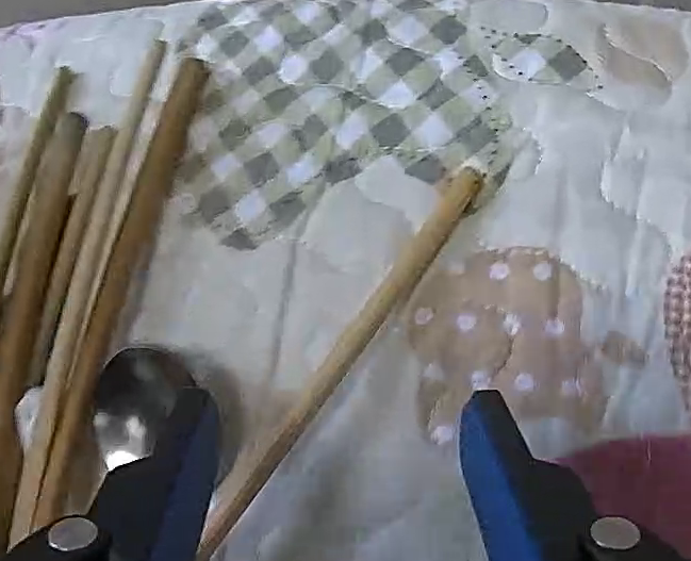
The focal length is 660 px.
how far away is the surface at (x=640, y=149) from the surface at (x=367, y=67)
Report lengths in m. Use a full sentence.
Measured point to point, the surface at (x=367, y=67) and the surface at (x=640, y=149) are 0.081 m apart.

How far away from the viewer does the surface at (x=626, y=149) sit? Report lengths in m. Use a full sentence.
In camera coordinates, the surface at (x=626, y=149) has a depth of 0.157 m.

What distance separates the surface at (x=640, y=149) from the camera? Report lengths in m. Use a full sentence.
The range from the camera to the surface at (x=640, y=149) is 0.156 m.

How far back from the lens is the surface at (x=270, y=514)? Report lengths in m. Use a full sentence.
The z-distance from the camera to the surface at (x=270, y=514) is 0.149 m.

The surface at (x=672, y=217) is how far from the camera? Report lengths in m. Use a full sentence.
Along the camera's viewing axis, the surface at (x=672, y=217) is 0.149 m out.

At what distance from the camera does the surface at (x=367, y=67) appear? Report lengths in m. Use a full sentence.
The surface at (x=367, y=67) sits 0.186 m from the camera.

